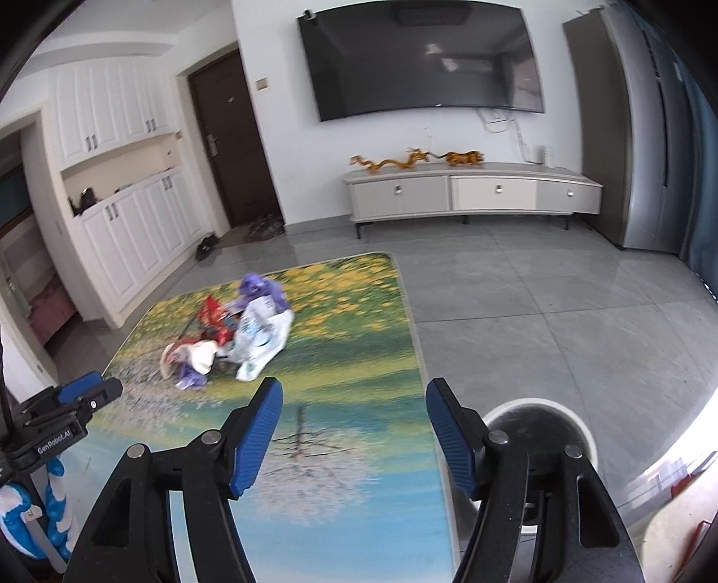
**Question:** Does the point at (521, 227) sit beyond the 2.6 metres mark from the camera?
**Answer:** no

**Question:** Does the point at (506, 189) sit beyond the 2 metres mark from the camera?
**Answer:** no

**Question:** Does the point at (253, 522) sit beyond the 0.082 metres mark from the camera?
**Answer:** yes

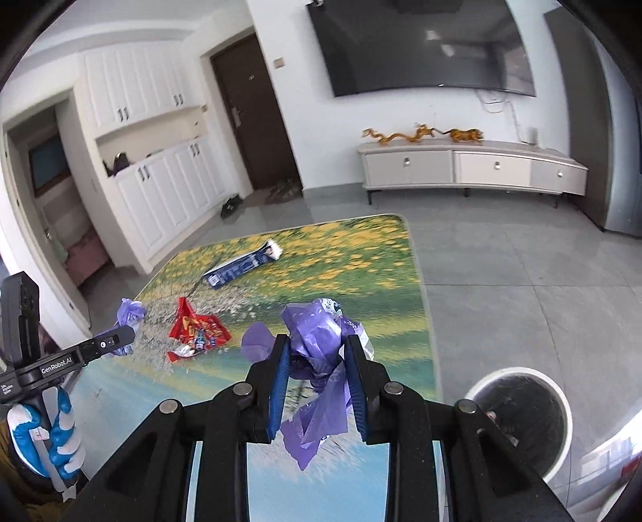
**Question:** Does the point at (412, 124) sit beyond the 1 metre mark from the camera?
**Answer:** yes

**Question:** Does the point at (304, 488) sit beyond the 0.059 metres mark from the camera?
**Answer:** yes

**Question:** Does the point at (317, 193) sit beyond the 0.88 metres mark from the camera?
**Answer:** yes

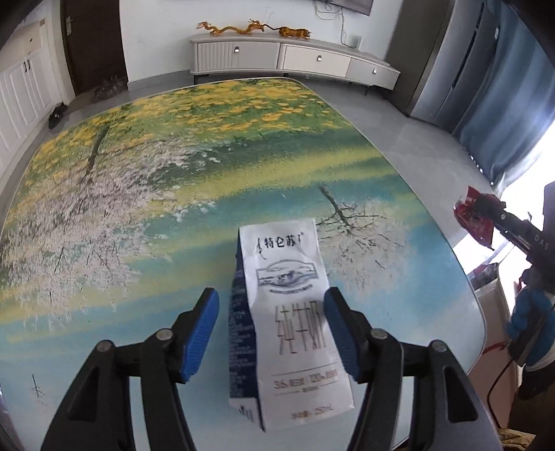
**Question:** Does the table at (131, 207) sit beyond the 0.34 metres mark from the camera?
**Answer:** no

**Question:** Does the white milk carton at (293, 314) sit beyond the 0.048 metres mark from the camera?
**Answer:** yes

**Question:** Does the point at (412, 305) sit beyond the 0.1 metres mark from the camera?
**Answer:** yes

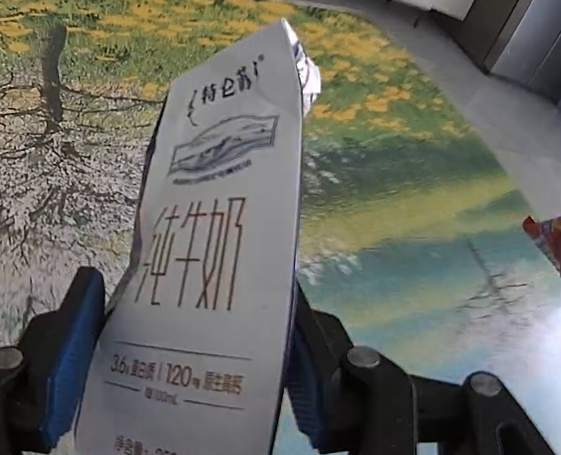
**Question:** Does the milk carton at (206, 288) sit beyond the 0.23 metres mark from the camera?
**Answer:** no

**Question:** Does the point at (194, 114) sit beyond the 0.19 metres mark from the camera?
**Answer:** no

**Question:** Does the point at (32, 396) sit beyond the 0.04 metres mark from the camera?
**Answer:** yes

